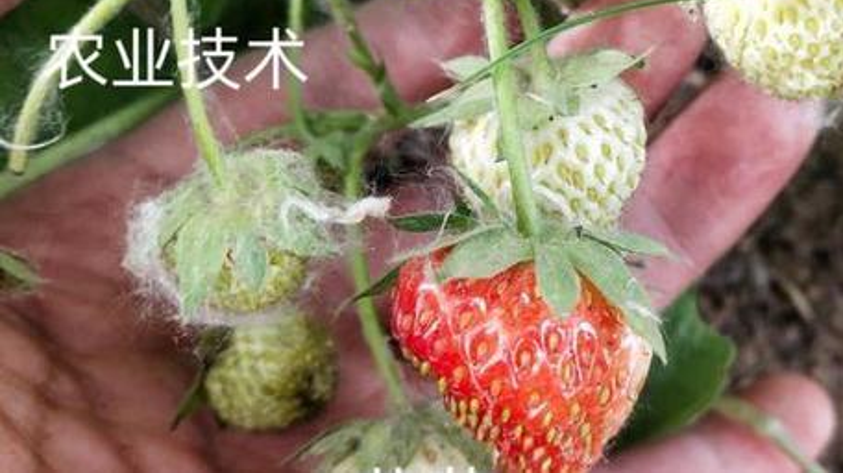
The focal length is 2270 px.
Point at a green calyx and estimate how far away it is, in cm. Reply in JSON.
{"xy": [555, 266], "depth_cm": 28.3}
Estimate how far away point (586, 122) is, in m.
0.304
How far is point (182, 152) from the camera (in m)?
0.390
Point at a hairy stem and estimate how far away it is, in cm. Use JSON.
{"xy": [365, 283], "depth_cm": 32.0}
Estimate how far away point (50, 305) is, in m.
0.369
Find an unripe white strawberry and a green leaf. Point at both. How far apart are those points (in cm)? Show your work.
Unripe white strawberry: pixel (566, 156), depth ≈ 30.1 cm
Green leaf: pixel (681, 375), depth ≈ 37.8 cm
Difference across the image ≈ 3.9 cm
Depth difference = 37.8 − 30.1 = 7.7 cm
Total distance = √(difference across the image² + depth difference²) = √(3.9² + 7.7²) = 8.6 cm
